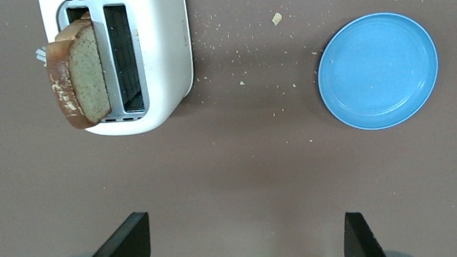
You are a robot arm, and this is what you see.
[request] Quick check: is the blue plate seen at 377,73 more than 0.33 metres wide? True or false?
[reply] False
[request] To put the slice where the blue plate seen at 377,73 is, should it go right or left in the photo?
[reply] Right
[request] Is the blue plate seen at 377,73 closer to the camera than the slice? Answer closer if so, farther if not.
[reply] Farther
